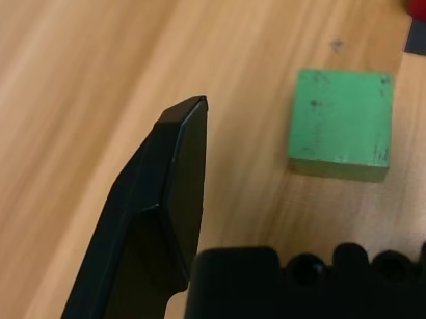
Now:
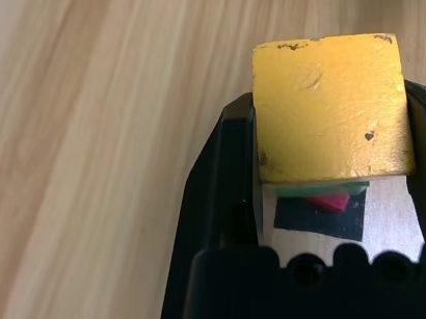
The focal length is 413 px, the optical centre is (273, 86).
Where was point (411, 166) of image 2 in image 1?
on the gripper
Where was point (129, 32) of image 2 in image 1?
out of view
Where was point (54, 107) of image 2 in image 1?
out of view
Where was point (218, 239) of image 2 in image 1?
on the gripper
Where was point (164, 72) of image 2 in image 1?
out of view
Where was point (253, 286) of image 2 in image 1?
on the gripper
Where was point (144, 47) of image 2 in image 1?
out of view
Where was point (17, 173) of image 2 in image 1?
out of view
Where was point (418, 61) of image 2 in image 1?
out of view
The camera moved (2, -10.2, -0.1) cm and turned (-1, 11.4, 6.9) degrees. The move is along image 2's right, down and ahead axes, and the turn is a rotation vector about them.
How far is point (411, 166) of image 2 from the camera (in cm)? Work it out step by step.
In image 1: it moves with the camera, so can't triangulate
Estimated depth ≈ 10.8 cm
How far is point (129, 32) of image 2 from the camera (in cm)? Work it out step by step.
In image 1: out of view, so can't triangulate
Estimated depth ≈ 28.0 cm
